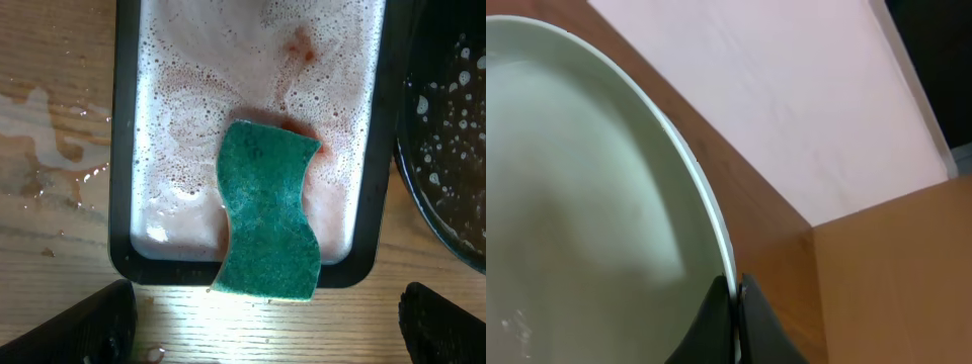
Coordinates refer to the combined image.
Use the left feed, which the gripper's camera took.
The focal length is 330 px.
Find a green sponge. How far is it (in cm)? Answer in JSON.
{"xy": [268, 206], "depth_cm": 22.7}
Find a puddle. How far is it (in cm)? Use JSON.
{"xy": [34, 127], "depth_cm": 22.8}
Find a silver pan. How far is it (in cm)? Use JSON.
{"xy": [125, 152], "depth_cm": 23.2}
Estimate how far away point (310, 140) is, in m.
0.234
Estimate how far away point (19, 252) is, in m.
0.240
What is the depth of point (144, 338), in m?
0.268
